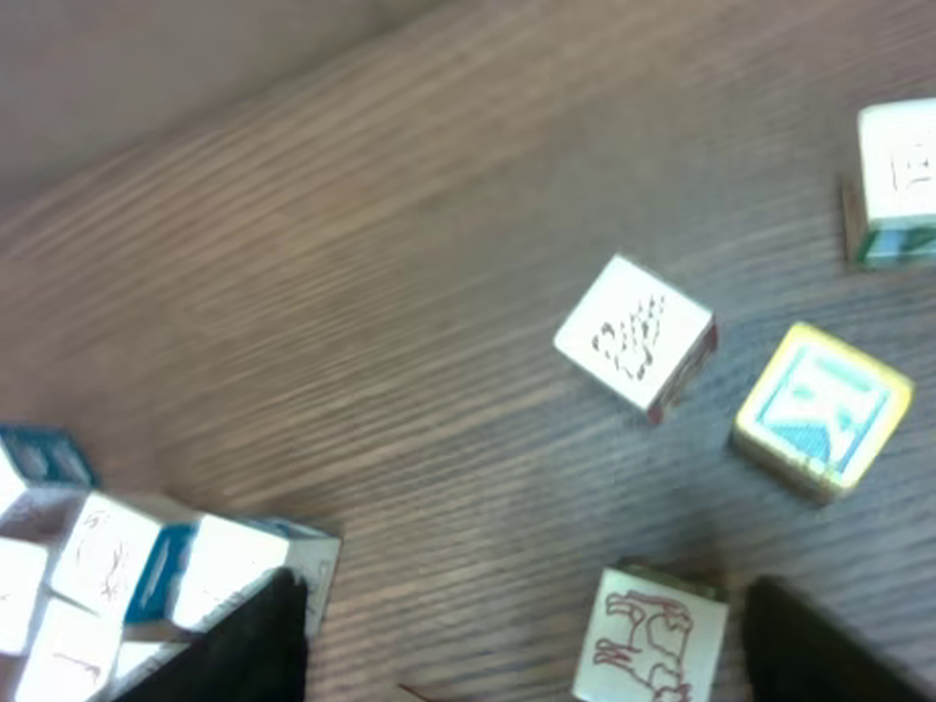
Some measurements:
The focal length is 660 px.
the red-and-white cube @ <646, 670> horizontal side vs hand:
Right.
gripper advance to level with the red-and-white cube @ <646, 670>:
34 millimeters.
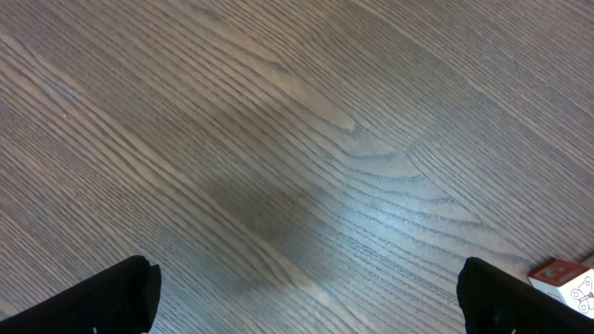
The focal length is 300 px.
the cube @ <561, 278> horizontal side vs hand:
Right.
gripper advance to level with the cube @ <561, 278>:
95 millimeters.
